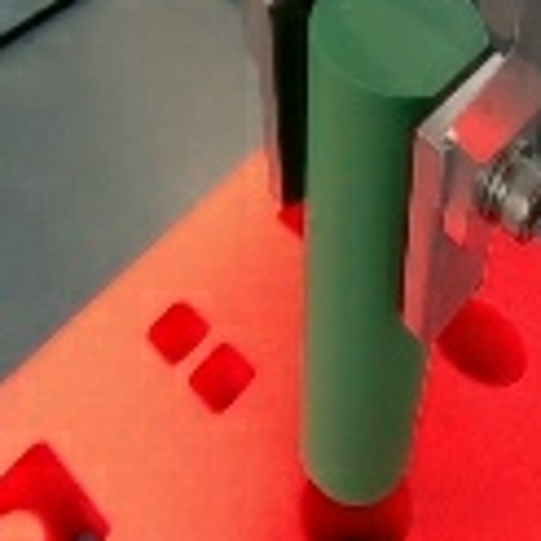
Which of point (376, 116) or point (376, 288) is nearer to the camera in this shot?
point (376, 116)

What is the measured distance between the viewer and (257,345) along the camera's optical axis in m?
0.254

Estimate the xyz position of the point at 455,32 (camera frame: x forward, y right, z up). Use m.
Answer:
(0.123, 0.033, 0.032)

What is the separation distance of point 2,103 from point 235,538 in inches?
11.85

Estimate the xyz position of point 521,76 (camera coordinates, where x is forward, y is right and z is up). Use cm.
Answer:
(10.9, 4.0, 2.3)

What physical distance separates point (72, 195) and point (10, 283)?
52 millimetres

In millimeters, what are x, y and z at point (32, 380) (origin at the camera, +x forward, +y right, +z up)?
(257, -86, -30)

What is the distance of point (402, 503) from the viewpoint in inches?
8.73

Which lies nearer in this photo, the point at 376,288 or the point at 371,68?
the point at 371,68

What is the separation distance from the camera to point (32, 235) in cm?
37.3

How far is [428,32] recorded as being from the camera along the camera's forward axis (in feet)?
0.407

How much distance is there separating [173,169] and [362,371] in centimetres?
25.2

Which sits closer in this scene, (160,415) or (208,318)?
(160,415)

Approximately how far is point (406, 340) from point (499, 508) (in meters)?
0.086

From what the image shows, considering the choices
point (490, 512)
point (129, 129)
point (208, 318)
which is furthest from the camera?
point (129, 129)

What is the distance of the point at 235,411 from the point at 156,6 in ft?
0.980

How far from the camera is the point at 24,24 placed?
475 mm

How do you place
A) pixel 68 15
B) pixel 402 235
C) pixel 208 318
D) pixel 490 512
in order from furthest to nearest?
pixel 68 15 → pixel 208 318 → pixel 490 512 → pixel 402 235

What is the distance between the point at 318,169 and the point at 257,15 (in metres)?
0.024

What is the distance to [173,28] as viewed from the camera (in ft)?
1.516

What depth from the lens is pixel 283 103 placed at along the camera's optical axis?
0.140 metres

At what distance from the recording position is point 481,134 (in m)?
0.107

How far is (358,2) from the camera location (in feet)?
0.423
